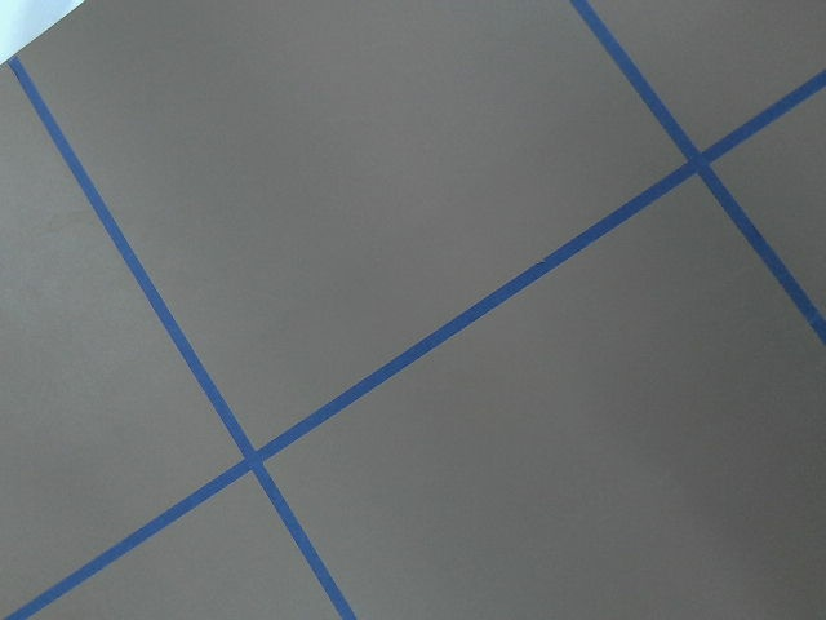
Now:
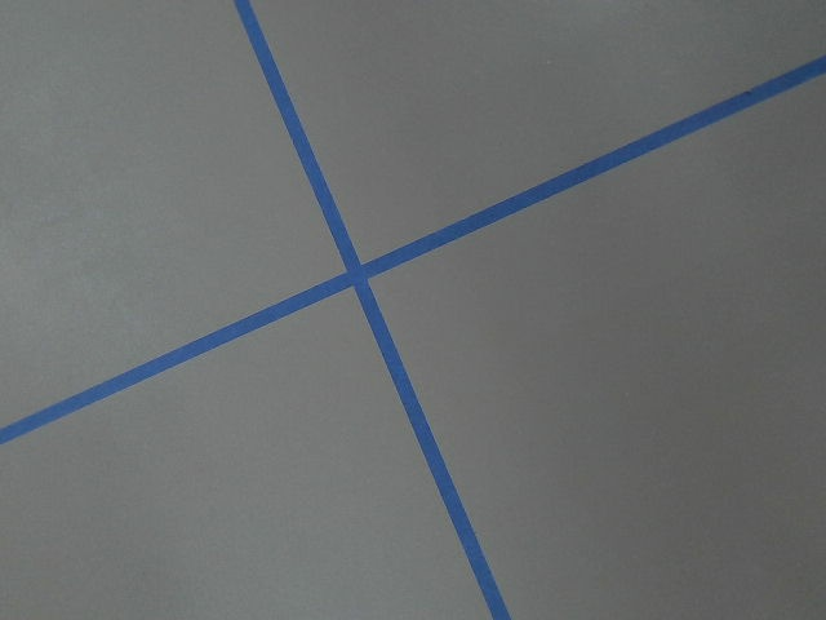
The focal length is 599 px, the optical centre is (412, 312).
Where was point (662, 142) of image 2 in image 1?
[482, 313]
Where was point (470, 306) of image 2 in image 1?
[350, 473]
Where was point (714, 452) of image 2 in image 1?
[564, 564]
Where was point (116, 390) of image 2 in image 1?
[72, 587]
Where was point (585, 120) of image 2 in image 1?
[417, 303]
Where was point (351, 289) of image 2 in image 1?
[251, 473]
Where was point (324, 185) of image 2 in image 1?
[213, 388]
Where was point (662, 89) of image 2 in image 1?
[475, 268]
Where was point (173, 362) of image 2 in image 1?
[114, 556]
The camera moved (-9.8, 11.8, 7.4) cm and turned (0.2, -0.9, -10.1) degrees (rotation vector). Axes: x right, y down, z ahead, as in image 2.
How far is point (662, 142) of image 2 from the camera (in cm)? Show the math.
In image 1: (482, 313)
Lens distortion: small
Without the rotation = (482, 313) rotated by (-0.2, 0.9, 10.1) degrees = (490, 328)
Disparity in y = 328 − 142 = 186 px
Pixels from centre = 328 − 312 = 16 px
Depth = (focal length × move down − pixels from centre × move ahead) / disparity = (599 × 11.8 − 16 × 7.4) / 186 = (7068.2 − 118.4) / 186 = 6949.8 / 186 = 37.4 cm
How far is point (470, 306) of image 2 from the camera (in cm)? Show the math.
In image 1: (350, 473)
Lens distortion: small
Without the rotation = (350, 473) rotated by (-0.2, 0.9, 10.1) degrees = (332, 462)
Disparity in y = 462 − 306 = 156 px
Pixels from centre = 462 − 312 = 150 px
Depth = (focal length × move down − pixels from centre × move ahead) / disparity = (599 × 11.8 − 150 × 7.4) / 156 = (7068.2 − 1110) / 156 = 5958.2 / 156 = 38.2 cm
